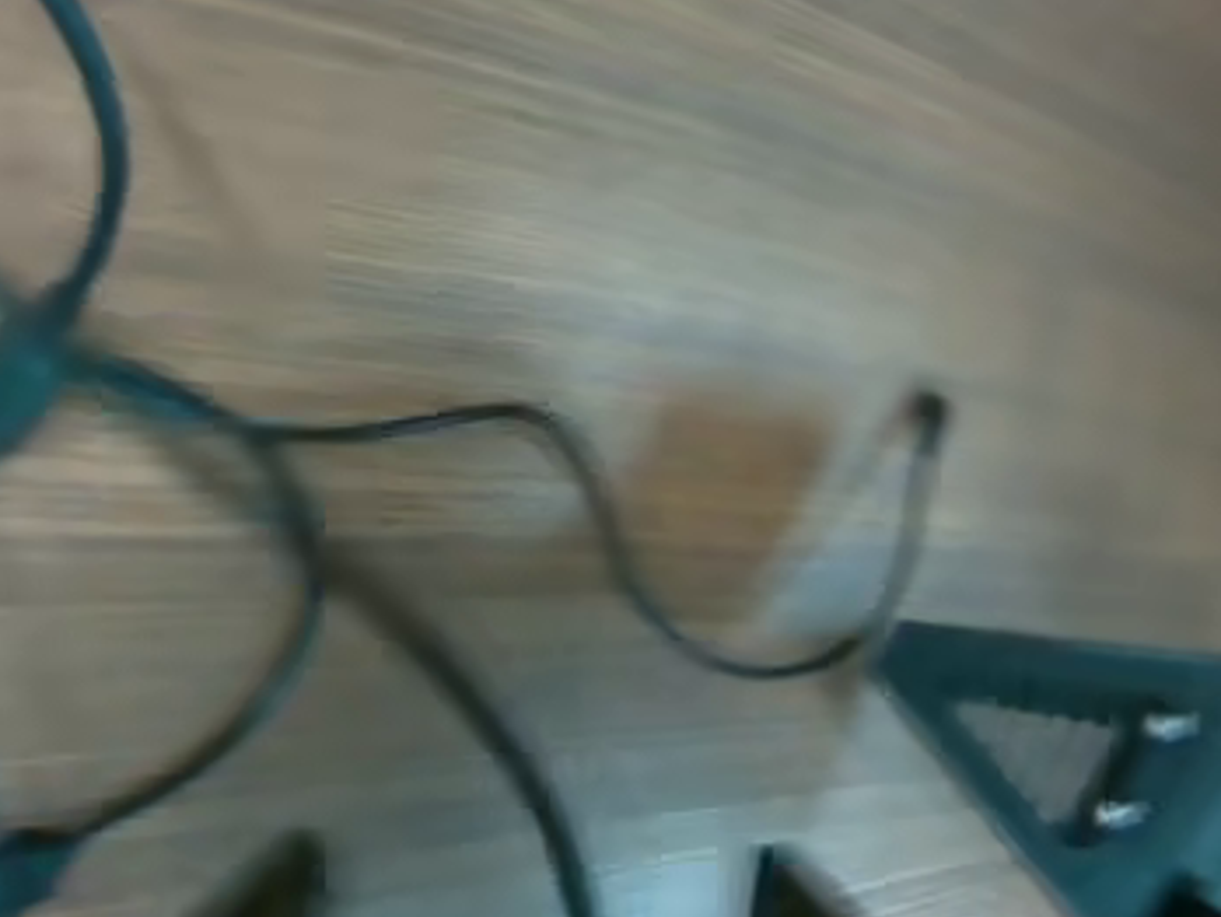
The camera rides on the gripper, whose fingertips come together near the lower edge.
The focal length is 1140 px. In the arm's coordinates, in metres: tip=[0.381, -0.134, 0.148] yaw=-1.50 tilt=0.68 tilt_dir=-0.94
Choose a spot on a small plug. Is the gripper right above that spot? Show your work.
Small plug: at (1, 887)
Spot straight below the gripper: (94, 581)
Gap right in the picture ~ -0.019 m
Gap up in the picture ~ -0.061 m
Picture right, in the arm's axes = (cos(yaw), sin(yaw)) = (cos(-1.50), sin(-1.50)) = (0.071, -0.997)
Picture up, in the arm's axes = (-sin(yaw), cos(yaw)) = (0.997, 0.071)
Move = gap right * picture right + gap up * picture up = -0.019 * (0.071, -0.997) + (-0.061) * (0.997, 0.071) = (-0.062, 0.015) m
New position = tip + move = (0.381, -0.134) + (-0.062, 0.015) = (0.319, -0.119) m
Distance to move = sqrt((-0.062)**2 + 0.015**2) = 0.064 m
Lined up (within 0.02 m)? 0.064 >= 0.02, so no
